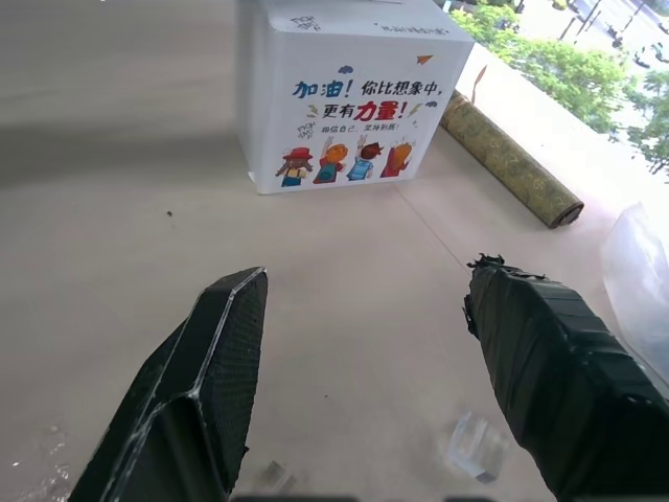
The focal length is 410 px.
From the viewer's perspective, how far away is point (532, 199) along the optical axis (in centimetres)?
44.0

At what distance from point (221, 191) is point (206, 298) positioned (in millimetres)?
311

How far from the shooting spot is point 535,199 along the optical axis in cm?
43.7

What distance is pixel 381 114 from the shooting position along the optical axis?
0.35 metres

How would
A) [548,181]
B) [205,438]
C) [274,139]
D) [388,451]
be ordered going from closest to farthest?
[205,438], [388,451], [274,139], [548,181]

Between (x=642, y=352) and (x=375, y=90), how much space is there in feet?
0.97

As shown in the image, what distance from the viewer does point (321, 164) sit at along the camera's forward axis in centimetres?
37.1

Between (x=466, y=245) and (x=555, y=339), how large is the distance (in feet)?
1.14

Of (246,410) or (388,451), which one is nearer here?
(246,410)

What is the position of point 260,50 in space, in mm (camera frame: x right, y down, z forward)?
(-48, -142, 294)

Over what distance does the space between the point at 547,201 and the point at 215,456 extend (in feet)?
1.47

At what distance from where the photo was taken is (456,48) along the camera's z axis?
1.060 feet

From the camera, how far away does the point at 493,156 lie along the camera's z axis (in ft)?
1.53

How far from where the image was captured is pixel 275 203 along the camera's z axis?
0.38 m

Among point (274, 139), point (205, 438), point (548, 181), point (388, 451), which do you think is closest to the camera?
point (205, 438)

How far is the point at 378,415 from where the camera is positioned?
10.73 inches

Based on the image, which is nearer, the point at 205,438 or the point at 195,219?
the point at 205,438

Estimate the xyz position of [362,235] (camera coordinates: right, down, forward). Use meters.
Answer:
(0.031, -0.012, 0.380)

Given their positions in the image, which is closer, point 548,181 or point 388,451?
point 388,451

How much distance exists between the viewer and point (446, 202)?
0.43m

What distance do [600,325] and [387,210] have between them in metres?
0.34

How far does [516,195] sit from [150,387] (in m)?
0.47

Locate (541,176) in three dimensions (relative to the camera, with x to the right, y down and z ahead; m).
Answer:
(0.229, -0.077, 0.437)
